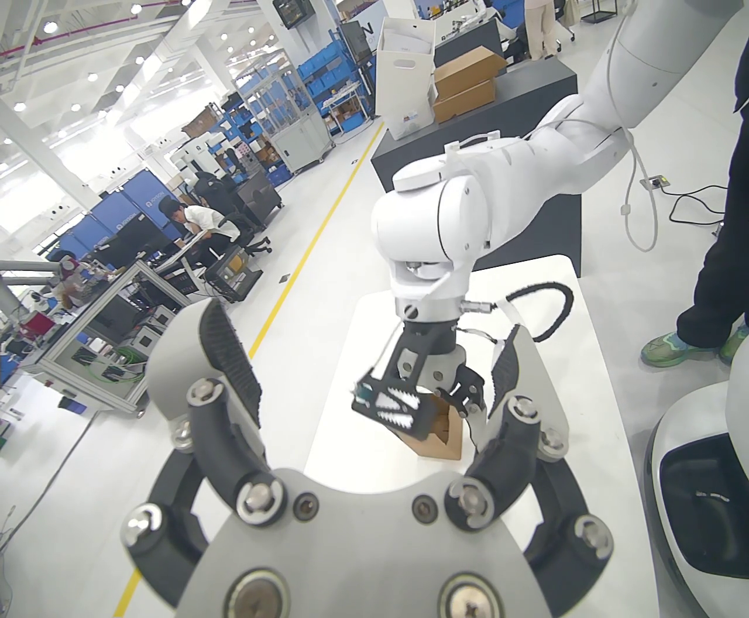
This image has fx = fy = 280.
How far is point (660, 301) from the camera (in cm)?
110.2
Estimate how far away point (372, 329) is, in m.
0.820
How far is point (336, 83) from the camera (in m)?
5.930
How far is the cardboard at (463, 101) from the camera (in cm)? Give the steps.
True size ≈ 21.5 cm
Edges: (434, 112), (494, 90)
Apparent size = sqrt((494 - 434)^2 + (112 - 90)^2) = 64 px
Distance = focal length * true size / apparent size = 280 * 21.5 / 64 = 94.1 cm
